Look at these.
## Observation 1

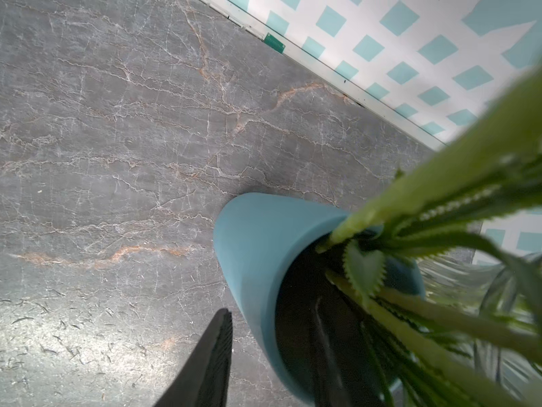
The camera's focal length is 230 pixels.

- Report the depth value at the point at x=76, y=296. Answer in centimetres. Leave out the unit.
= 24.6
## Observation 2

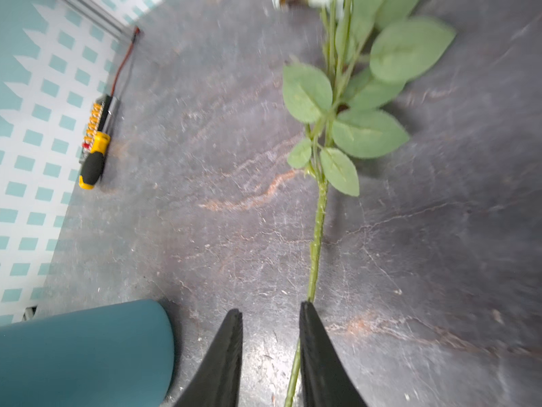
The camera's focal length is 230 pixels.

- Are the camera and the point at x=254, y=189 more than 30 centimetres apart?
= No.
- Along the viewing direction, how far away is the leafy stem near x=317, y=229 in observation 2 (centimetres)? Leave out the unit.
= 15.1
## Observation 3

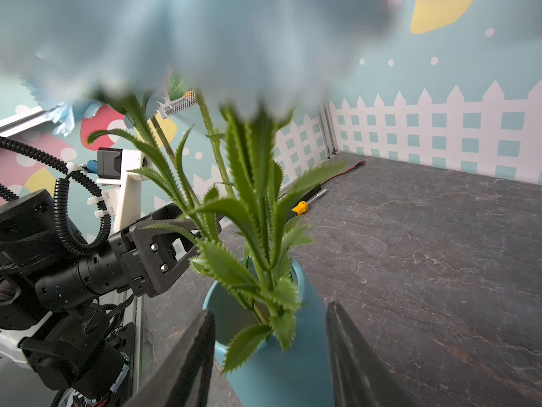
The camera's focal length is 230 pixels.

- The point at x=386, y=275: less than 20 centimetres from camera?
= No.
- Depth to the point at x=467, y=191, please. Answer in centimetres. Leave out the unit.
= 44.3
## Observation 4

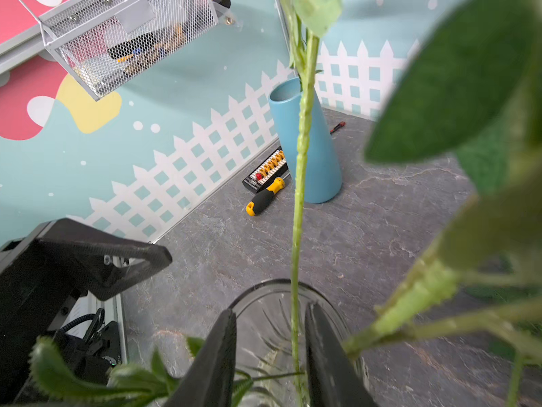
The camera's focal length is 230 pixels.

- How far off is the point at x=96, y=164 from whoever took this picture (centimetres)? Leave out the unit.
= 51.1
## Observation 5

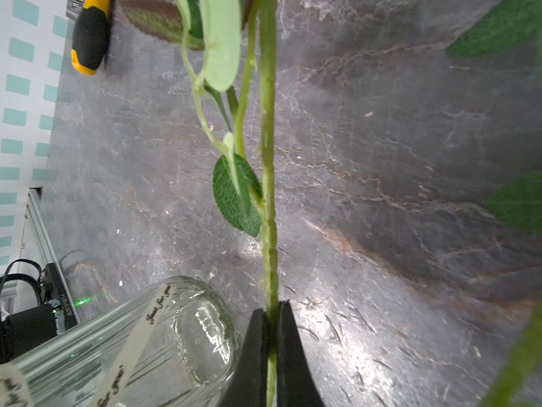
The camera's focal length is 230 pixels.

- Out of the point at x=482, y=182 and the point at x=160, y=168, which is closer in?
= point at x=482, y=182
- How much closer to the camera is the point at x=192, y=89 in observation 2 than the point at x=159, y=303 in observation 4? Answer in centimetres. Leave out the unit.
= 15.8
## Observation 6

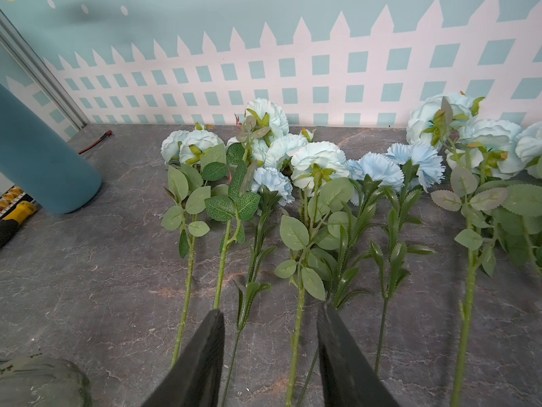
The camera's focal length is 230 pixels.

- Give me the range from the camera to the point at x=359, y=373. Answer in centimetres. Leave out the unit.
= 6.6
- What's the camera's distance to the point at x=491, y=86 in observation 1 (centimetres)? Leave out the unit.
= 29.4
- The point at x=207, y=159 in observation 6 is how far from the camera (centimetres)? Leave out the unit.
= 33.6
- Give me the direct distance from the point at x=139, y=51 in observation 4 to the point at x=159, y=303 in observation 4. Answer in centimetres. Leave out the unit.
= 43.7
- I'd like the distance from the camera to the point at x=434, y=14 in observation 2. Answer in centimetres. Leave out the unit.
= 14.9
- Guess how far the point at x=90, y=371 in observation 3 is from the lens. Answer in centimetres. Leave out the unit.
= 33.0
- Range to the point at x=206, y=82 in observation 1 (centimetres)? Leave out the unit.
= 28.2
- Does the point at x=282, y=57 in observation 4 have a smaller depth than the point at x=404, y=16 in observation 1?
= No.
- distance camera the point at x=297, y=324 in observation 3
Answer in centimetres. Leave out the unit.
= 12.1
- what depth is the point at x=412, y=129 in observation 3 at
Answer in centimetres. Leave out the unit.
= 57.9
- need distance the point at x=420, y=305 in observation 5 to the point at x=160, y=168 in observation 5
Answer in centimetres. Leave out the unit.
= 22.9
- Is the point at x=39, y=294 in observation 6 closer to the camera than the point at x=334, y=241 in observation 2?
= No.
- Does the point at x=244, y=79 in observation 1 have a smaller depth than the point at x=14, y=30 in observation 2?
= Yes.
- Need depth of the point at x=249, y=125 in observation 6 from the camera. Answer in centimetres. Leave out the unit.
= 34.9
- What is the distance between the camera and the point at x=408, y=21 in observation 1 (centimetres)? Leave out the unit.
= 25.8
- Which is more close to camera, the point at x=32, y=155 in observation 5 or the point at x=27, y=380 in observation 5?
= point at x=27, y=380 in observation 5
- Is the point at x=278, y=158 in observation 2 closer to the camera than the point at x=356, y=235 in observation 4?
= Yes.
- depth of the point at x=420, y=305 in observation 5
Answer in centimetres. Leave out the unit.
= 11.3
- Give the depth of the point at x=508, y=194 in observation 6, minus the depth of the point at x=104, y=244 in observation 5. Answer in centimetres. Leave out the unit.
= -7.3
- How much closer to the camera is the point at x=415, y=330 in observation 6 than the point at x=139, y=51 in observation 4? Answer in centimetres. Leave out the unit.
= 14.6
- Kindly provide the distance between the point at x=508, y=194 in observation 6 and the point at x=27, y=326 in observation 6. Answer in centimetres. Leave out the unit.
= 56.6
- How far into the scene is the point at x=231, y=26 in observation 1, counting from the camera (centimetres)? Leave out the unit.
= 29.0
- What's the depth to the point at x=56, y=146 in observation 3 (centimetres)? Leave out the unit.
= 50.1
